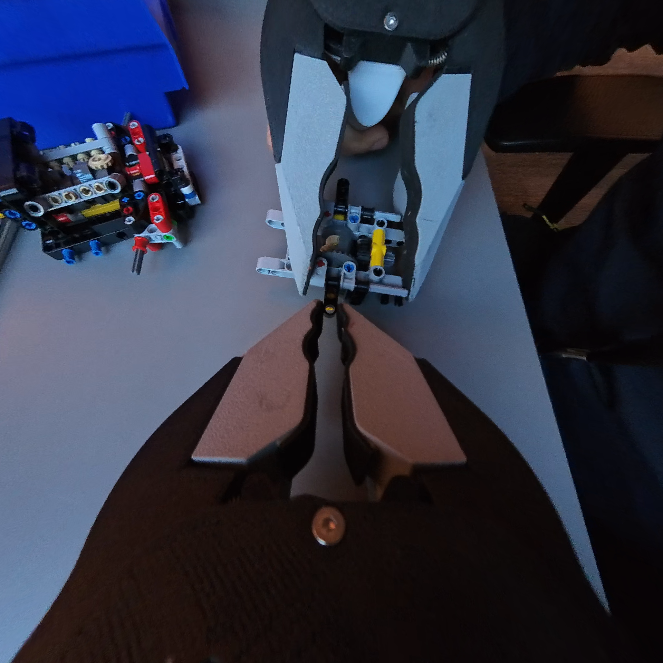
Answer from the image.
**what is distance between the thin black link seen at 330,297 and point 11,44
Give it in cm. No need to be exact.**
Around 22 centimeters

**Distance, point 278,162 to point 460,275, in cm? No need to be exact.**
Around 13 centimeters

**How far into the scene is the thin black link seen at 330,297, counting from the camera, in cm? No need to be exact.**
Around 15 centimeters

